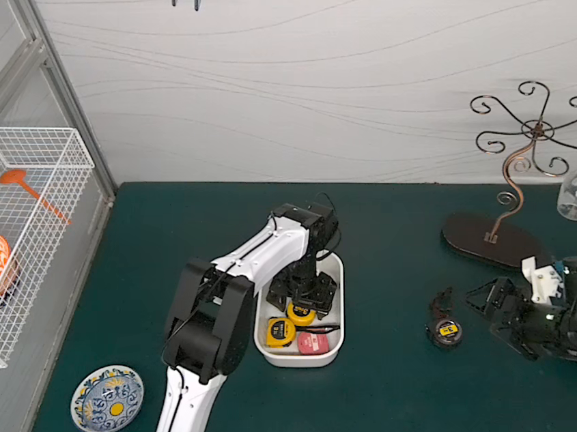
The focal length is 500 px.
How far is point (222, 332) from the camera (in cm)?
60.1
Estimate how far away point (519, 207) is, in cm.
101.4
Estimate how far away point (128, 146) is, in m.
1.168
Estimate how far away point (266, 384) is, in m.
0.924
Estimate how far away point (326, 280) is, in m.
0.932
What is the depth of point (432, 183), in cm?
127.0
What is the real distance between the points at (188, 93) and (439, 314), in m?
0.701
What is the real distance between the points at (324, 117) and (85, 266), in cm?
64.1
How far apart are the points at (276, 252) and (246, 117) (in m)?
0.508
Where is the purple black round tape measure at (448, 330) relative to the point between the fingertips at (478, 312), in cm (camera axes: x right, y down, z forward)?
-1.4, 5.7, 13.8
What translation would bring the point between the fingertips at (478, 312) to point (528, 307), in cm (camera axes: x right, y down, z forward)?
4.4, -2.2, -9.3
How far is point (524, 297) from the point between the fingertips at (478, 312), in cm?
10.9
